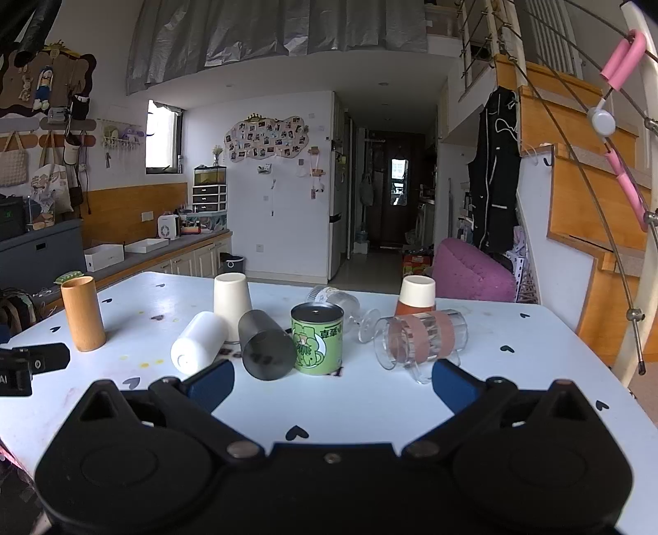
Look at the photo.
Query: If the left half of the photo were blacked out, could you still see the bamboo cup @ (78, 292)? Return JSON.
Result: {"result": "no"}
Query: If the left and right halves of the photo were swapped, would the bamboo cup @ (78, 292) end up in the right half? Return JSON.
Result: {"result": "yes"}
